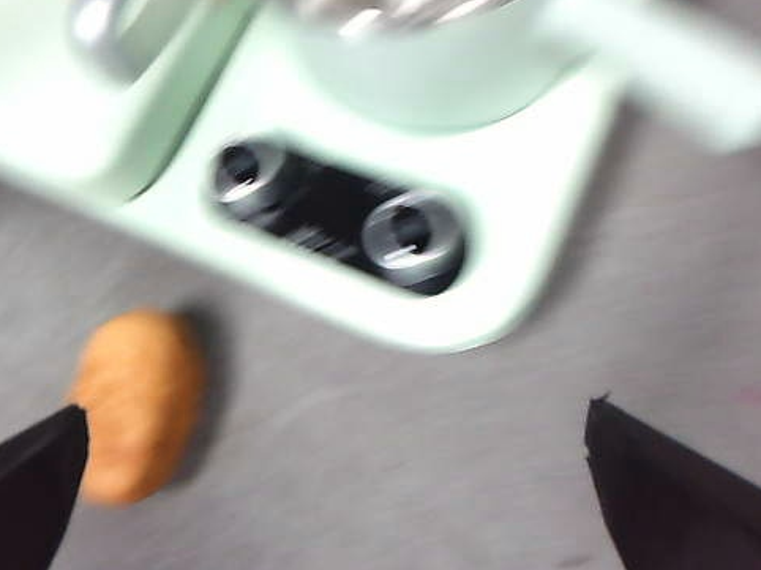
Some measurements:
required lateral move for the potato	left
